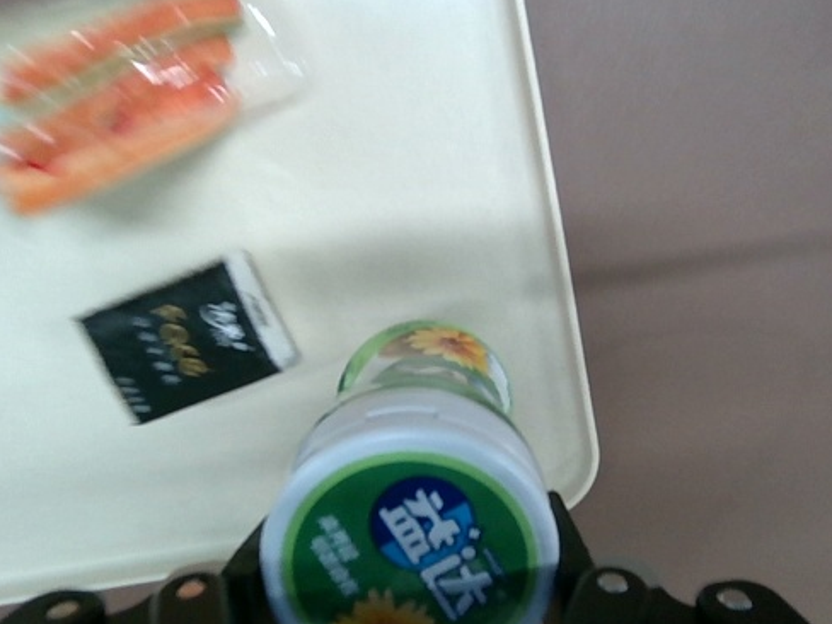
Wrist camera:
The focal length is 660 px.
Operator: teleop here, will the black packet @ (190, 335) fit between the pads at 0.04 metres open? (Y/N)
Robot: N.
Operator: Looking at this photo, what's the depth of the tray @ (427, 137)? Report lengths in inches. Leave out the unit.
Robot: 11.0
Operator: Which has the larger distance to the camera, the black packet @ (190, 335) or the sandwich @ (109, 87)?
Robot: black packet
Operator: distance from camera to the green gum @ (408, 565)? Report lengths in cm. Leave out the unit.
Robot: 11.7
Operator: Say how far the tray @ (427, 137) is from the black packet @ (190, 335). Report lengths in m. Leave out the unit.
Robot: 0.130
